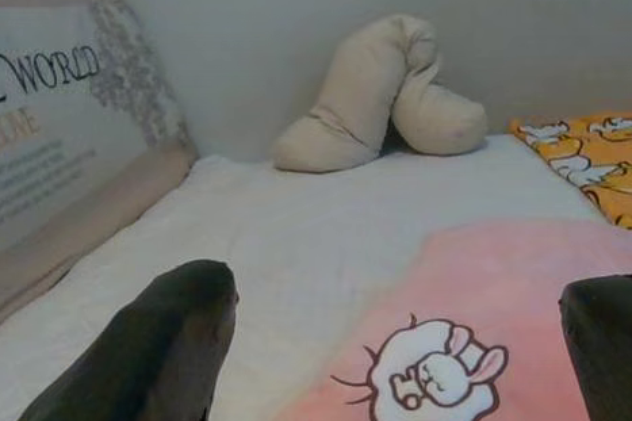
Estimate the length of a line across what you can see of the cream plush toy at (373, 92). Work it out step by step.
True size ≈ 25.3 cm
Edges: (365, 27), (381, 148)
Size in pixels = √((381 − 365)² + (148 − 27)²) = 122 px
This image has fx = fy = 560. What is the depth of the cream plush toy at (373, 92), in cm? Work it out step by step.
Depth = focal length × true size / size in pixels = 560 × 25.3 / 122 = 116.1 cm
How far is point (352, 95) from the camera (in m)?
1.148
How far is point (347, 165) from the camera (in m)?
1.155
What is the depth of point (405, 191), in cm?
96.4
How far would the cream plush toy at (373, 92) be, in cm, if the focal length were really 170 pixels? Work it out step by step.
Depth = focal length × true size / size in pixels = 170 × 25.3 / 122 = 35.3 cm
